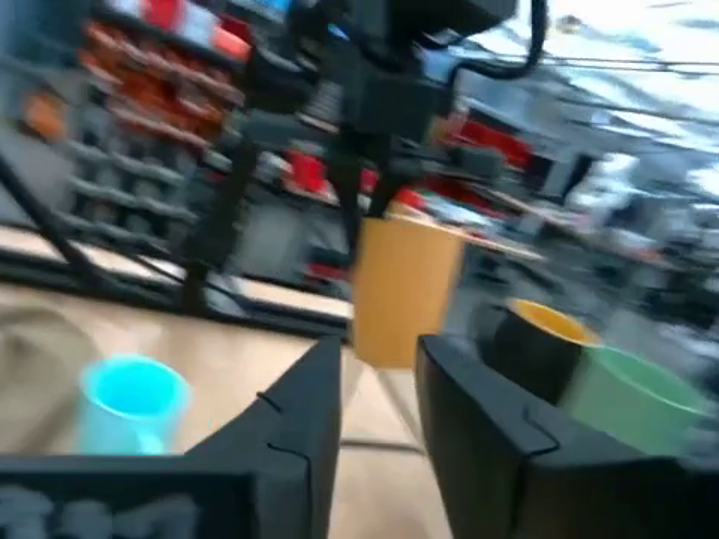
### how far is the green cup near [629, 397] off the gripper line vertically in the hand cam
Down 157 mm.

### Is the gripper more to the left than the blue mug near [137, 394] is? Answer yes or no.
No.

### Relative to my gripper, is the black mug near [532, 339] on the left or the right?
Right.

### Homework: given the wrist camera view, must the robot's hand move up or down to point directly at the blue mug near [137, 394]?
Down.

### Is the green cup near [629, 397] leftwards compared to the claw? Answer yes or no.
No.

### The green cup near [629, 397] — depth?
Approximately 355 mm.

